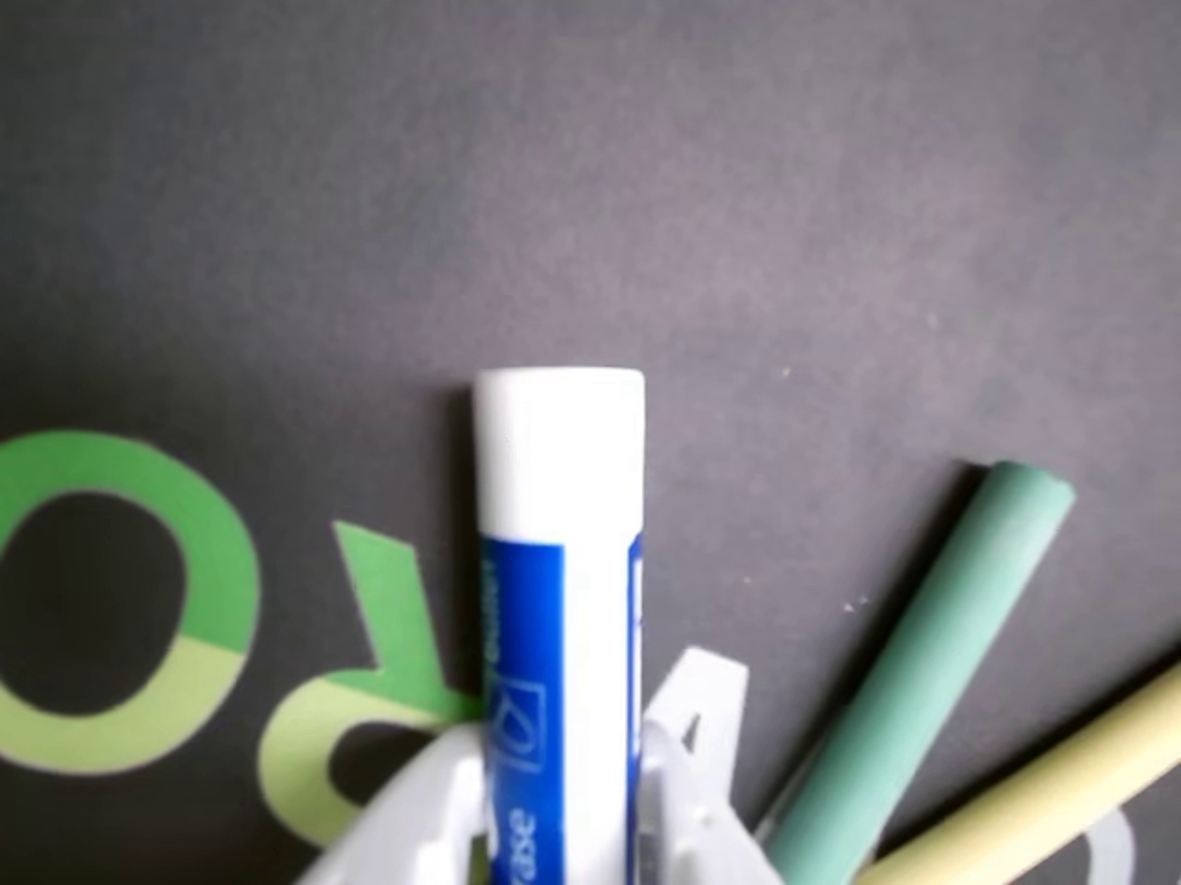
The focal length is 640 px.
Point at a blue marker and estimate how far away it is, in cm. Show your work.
Pixel: (560, 627)
Endpoints: (484, 626), (639, 626)
Size in the image = 639 - 484 = 155 px
Real size ≈ 1.7 cm
Depth = focal length × real size / size in the image = 640 × 1.7 / 155 = 7.0 cm
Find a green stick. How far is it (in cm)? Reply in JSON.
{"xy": [923, 684], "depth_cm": 8.0}
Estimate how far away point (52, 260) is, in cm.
7.1
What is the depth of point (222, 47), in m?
0.072
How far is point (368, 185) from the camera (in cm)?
7.5
